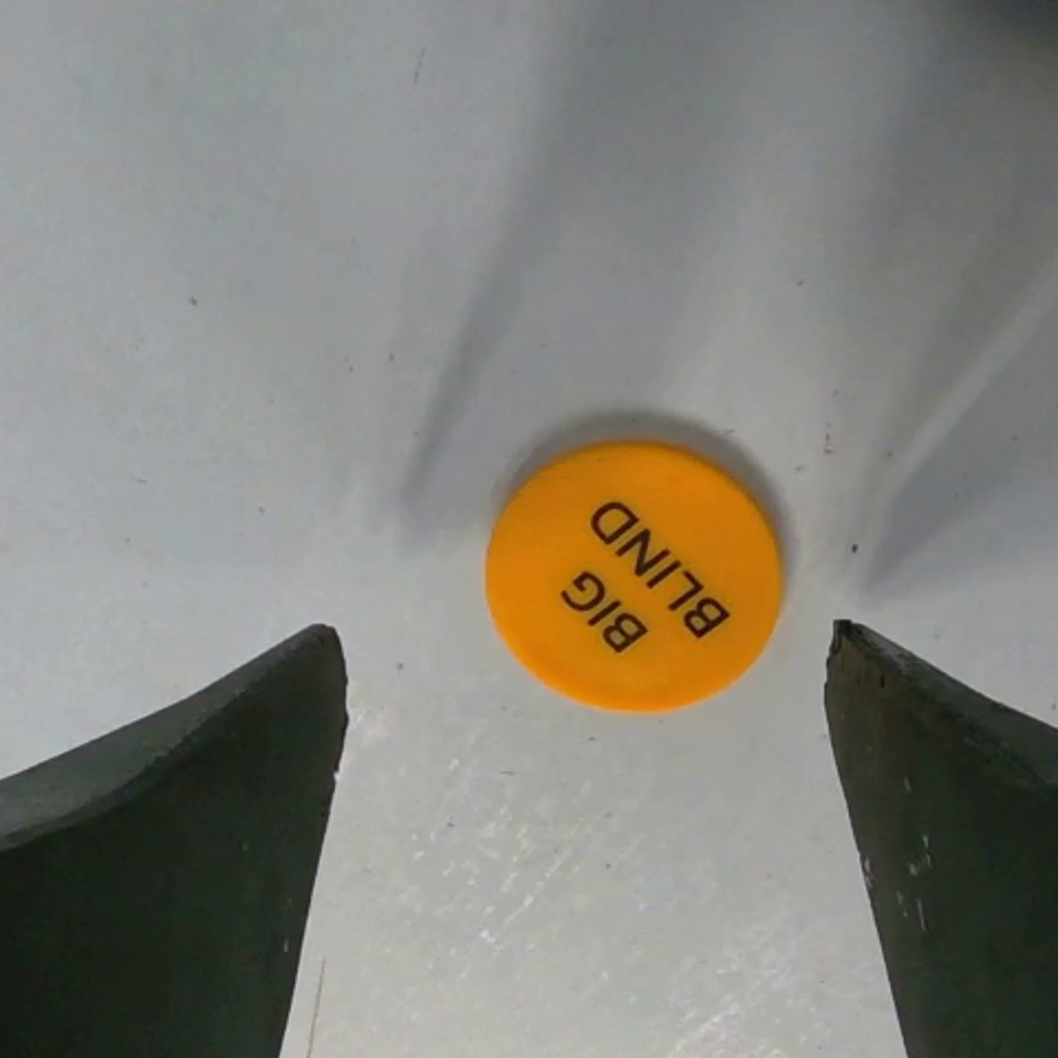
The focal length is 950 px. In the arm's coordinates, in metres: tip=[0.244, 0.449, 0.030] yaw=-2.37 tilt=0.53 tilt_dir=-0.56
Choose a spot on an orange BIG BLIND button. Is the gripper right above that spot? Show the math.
Orange BIG BLIND button: at (635, 552)
Where the gripper would land: (592, 614)
Offset right in the picture ≈ 0.008 m
Offset up in the picture ≈ 0.012 m
Picture right, in the arm's axes = (cos(yaw), sin(yaw)) = (cos(-2.37), sin(-2.37)) = (-0.717, -0.697)
Picture up, in the arm's axes = (-sin(yaw), cos(yaw)) = (0.697, -0.717)
Move = offset right × picture right + offset up × picture up = 0.008 × (-0.717, -0.697) + 0.012 × (0.697, -0.717) = (0.003, -0.014) m
New position = tip + move = (0.244, 0.449) + (0.003, -0.014) = (0.247, 0.435) m
Length of the move = √(0.003² + (-0.014)²) = 0.014 m
Lined up (within 0.02 m)? 0.014 < 0.02, so yes
